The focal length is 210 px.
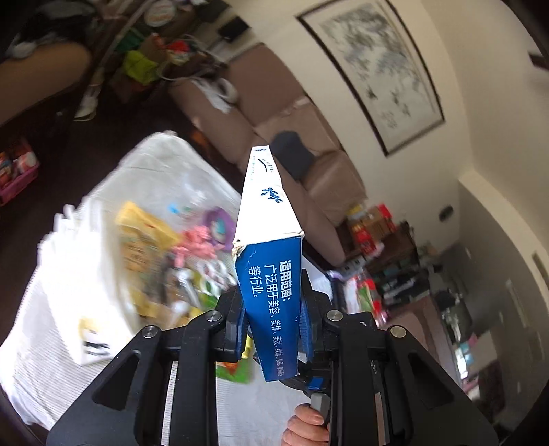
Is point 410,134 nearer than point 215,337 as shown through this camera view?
No

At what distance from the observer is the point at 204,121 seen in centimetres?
99.8

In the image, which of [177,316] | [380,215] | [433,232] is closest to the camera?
[177,316]

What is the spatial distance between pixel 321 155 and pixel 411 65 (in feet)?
4.653

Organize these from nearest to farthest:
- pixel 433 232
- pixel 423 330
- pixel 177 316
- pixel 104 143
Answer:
1. pixel 177 316
2. pixel 104 143
3. pixel 423 330
4. pixel 433 232

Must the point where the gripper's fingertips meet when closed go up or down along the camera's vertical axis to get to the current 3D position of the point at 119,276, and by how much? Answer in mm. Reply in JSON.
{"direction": "down", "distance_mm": 40}

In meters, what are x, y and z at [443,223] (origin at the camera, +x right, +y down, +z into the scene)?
(2.722, 0.035, 2.605)

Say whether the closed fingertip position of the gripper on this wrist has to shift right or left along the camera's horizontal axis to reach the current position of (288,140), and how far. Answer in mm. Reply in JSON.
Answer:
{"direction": "right", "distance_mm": 105}

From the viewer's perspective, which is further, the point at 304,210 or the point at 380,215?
the point at 380,215

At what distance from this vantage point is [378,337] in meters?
0.065

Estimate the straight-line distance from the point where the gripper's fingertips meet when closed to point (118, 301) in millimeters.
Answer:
228

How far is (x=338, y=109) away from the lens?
1.675m

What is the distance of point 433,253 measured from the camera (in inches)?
110.20

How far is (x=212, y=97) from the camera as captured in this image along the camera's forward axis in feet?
3.389

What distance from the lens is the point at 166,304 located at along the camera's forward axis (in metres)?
0.315

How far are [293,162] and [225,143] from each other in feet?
1.974

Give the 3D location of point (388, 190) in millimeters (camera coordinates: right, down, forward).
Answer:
(1361, -363, 2222)

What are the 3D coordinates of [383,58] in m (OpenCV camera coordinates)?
(1.015, -1.512, 1.329)

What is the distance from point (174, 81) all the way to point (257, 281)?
3.965 ft

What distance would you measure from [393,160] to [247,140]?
1.656 meters

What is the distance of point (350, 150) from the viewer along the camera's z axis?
75.34 inches

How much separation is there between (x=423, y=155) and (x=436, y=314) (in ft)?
5.717

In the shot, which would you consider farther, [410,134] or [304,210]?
[410,134]

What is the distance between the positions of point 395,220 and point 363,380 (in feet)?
9.724

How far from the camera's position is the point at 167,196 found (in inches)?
18.24

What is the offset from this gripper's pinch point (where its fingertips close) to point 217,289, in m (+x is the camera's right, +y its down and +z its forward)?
(-0.122, 0.114, 0.304)

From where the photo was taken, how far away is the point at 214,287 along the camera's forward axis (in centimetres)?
43.3
